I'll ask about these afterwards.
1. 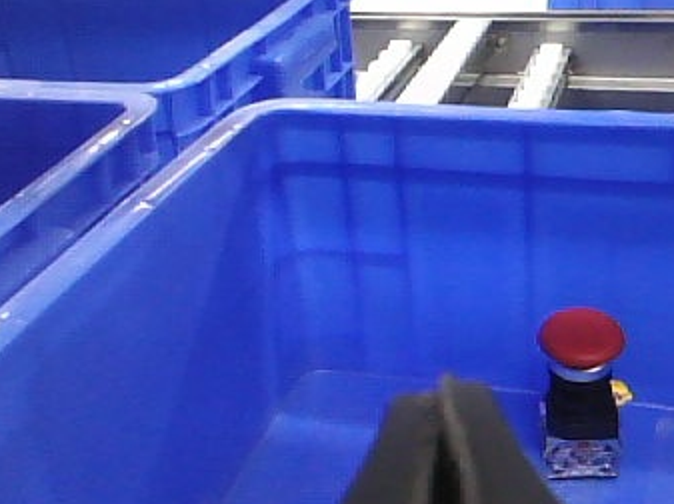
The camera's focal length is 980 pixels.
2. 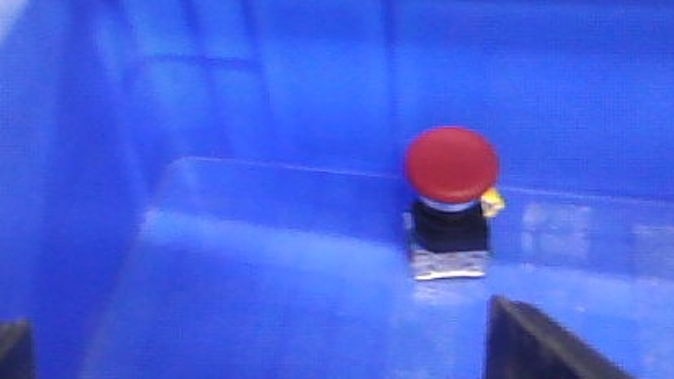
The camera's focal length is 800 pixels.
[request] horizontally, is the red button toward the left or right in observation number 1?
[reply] right
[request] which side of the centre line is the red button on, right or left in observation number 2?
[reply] right
